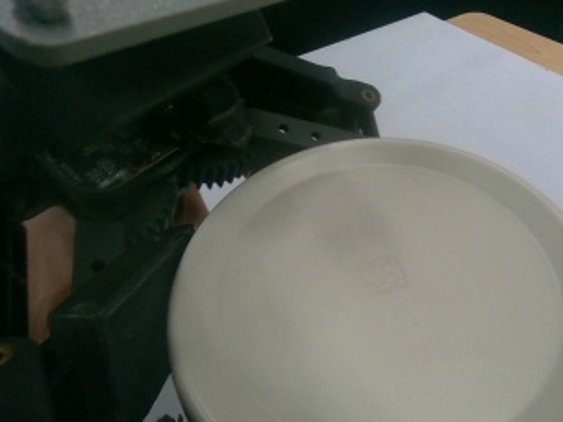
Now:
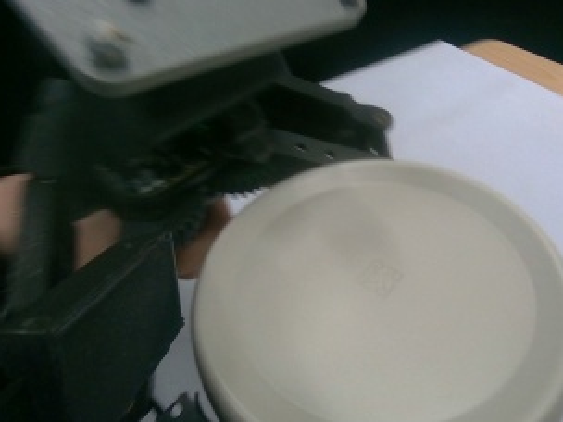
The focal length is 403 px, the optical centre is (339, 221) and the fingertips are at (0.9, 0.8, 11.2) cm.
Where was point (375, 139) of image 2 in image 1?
[362, 118]
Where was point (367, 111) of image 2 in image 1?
[353, 88]
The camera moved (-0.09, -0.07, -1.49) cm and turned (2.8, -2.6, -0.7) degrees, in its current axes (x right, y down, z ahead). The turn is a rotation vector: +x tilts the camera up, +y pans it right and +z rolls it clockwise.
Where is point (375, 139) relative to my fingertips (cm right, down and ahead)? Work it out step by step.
In image 1: (362, 118)
Lens distortion: small
Corrected for the turn = (362, 118) rotated by (-2.8, 2.6, 0.7) degrees = (381, 139)
Disparity in x = 381 - 375 = 6 px, too small to triangulate
Depth ≈ 14.4 cm
Right of the camera = (x - centre x) · depth / focal length = (375 - 339) · 14.4 / 403 = 1.3 cm
Down from the camera = (y - centre y) · depth / focal length = (139 - 221) · 14.4 / 403 = -2.9 cm
Offset = (right, down, depth) - fingertips = (1.3, -2.9, 14.4) - (0.9, 0.8, 11.2) = (0.4, -3.7, 3.2) cm
Between the fingers? no
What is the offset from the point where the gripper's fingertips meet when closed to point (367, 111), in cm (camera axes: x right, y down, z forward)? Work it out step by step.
In image 1: (353, 88)
Lens distortion: small
Corrected for the turn = (353, 88) rotated by (-2.8, 2.6, 0.7) degrees = (372, 109)
Disparity in x = 372 - 367 = 5 px, too small to triangulate
Depth ≈ 14.5 cm
Right of the camera = (x - centre x) · depth / focal length = (367 - 339) · 14.5 / 403 = 1.0 cm
Down from the camera = (y - centre y) · depth / focal length = (111 - 221) · 14.5 / 403 = -4.0 cm
Offset = (right, down, depth) - fingertips = (1.0, -4.0, 14.5) - (0.9, 0.8, 11.2) = (0.1, -4.8, 3.3) cm
Between the fingers? no
